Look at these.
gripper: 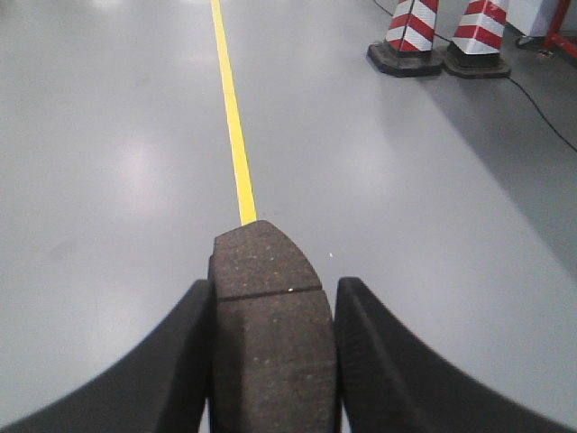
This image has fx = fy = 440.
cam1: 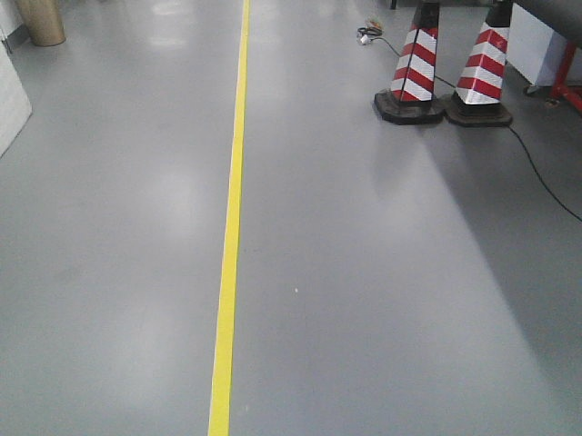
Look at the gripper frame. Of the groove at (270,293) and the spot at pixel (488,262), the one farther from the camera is the spot at pixel (488,262).
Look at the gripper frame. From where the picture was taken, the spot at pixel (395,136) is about 1.96 m away.
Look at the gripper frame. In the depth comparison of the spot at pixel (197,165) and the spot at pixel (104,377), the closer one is the spot at pixel (104,377).
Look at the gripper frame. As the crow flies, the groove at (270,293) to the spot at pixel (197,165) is 1.64 m.
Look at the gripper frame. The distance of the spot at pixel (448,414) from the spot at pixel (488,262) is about 1.54 m.
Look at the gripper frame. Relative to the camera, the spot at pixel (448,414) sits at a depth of 0.07 m.
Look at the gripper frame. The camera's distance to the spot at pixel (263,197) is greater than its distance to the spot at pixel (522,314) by 0.32 m.
